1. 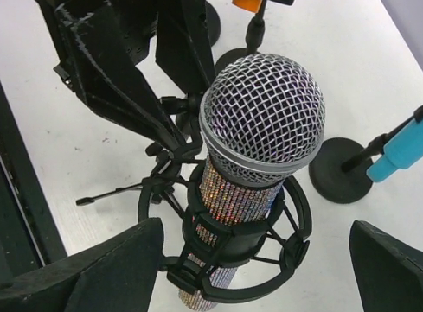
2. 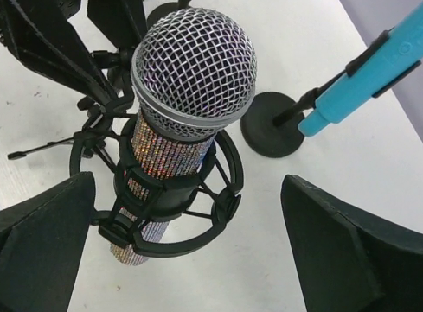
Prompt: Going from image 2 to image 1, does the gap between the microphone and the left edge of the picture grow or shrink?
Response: grow

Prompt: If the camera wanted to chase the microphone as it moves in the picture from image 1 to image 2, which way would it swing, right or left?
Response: left

